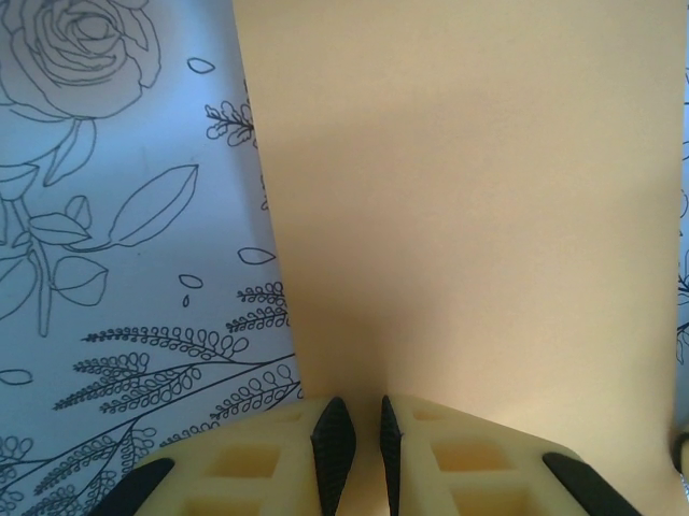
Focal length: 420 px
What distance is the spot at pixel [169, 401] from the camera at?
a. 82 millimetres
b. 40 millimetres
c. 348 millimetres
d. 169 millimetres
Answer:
a
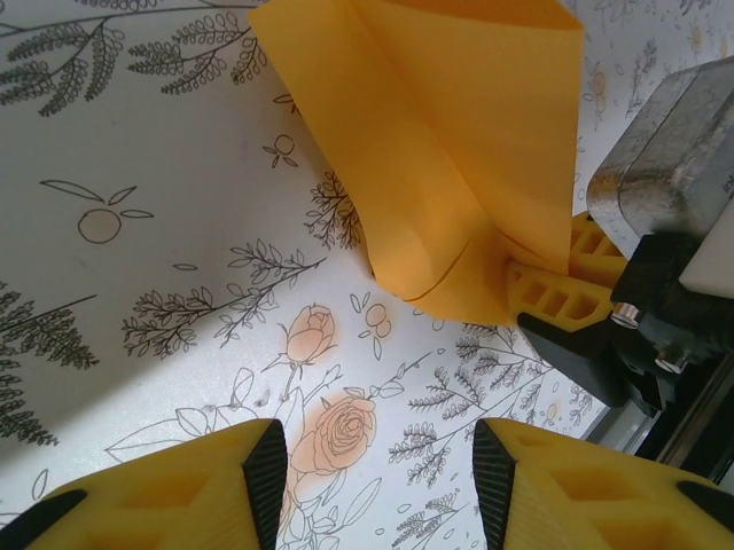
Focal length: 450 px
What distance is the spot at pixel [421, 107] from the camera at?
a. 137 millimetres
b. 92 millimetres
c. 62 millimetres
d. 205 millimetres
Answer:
a
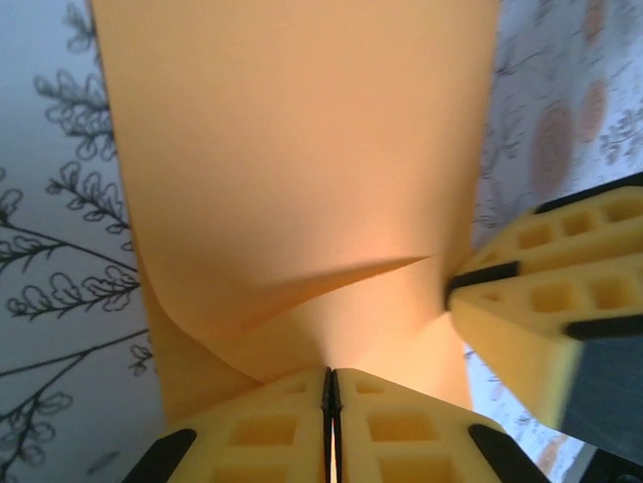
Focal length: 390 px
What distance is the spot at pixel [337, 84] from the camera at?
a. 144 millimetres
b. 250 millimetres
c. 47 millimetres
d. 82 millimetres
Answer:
d
